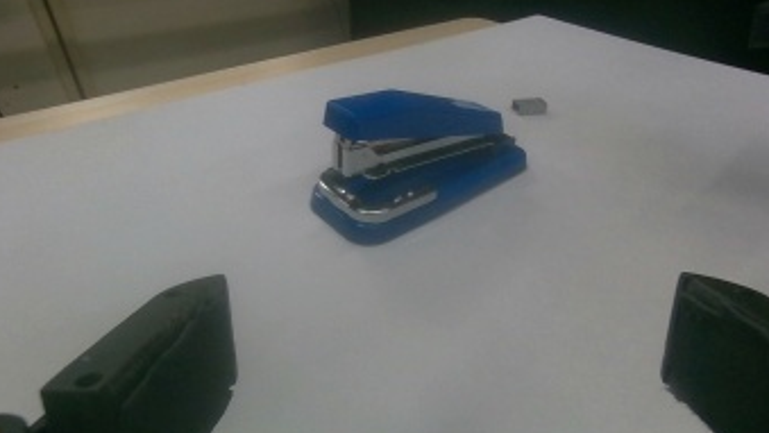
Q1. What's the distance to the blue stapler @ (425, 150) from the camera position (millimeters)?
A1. 268 millimeters

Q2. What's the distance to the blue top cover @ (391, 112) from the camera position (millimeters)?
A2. 234 millimeters

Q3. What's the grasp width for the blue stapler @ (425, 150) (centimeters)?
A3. 6.9 centimeters

